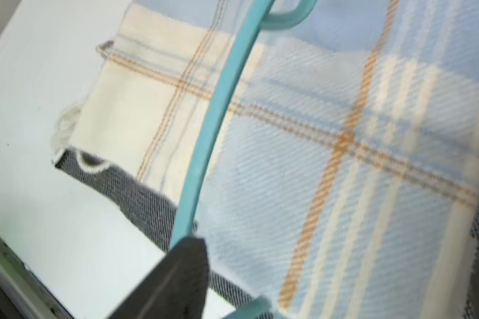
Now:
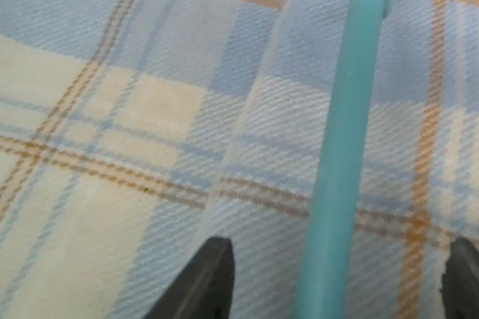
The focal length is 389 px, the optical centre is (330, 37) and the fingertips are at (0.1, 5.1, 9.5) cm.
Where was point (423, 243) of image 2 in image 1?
[344, 152]
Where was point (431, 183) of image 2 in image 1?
[364, 112]
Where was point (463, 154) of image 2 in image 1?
[391, 92]
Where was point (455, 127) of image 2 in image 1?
[387, 70]
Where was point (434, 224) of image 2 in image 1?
[356, 141]
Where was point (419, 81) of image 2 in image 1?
[373, 34]
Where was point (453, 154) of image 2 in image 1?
[383, 91]
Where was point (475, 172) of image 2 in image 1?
[398, 106]
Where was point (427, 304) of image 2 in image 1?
[336, 190]
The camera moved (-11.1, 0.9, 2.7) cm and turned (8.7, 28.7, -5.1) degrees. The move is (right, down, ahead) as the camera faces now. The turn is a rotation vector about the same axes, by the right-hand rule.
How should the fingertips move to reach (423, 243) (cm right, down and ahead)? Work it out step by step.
Same point in image 1: (344, 152)
Lens distortion: small
With the camera's turn undone = (344, 152) rotated by (-8.7, -28.7, 5.1) degrees = (112, 232)
Shift in x = 112 - 423 = -311 px
Pixels from centre = 112 - 330 = -218 px
Depth = (focal length * move right - pixels from centre * move ahead) / shift = (389 * (-11.1) - (-218) * 2.7) / (-311) = (-4317.9 - (-588.6)) / (-311) = -3729.3 / (-311) = 12.0 cm
Right of the camera: about 2.9 cm
Down from the camera: about 5.9 cm
Offset = (right, down, depth) - fingertips = (2.9, 5.9, 12.0) - (0.1, 5.1, 9.5) = (2.8, 0.8, 2.5) cm
Between the fingers? no
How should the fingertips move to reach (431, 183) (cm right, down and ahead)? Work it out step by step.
Same point in image 1: (364, 112)
Lens distortion: small
With the camera's turn undone = (364, 112) rotated by (-8.7, -28.7, 5.1) degrees = (145, 181)
Shift in x = 145 - 431 = -286 px
Pixels from centre = 145 - 330 = -185 px
Depth = (focal length * move right - pixels from centre * move ahead) / shift = (389 * (-11.1) - (-185) * 2.7) / (-286) = (-4317.9 - (-499.5)) / (-286) = -3818.4 / (-286) = 13.4 cm
Right of the camera: about 3.5 cm
Down from the camera: about 4.7 cm
Offset = (right, down, depth) - fingertips = (3.5, 4.7, 13.4) - (0.1, 5.1, 9.5) = (3.4, -0.4, 3.9) cm
Between the fingers? no
